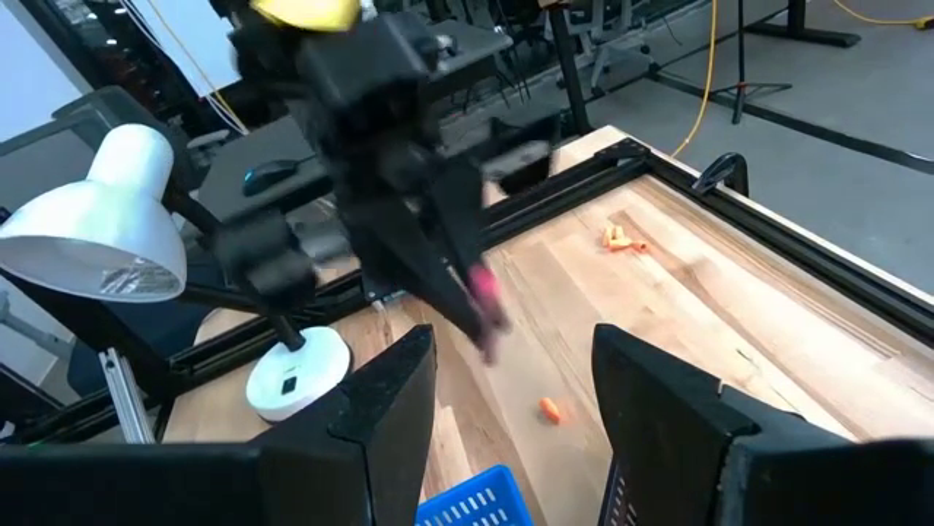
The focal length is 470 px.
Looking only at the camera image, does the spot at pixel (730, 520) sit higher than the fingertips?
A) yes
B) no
B
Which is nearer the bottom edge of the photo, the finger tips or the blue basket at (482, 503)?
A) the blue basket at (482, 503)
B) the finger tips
A
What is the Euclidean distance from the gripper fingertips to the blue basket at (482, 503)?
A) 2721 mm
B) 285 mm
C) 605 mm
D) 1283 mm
B
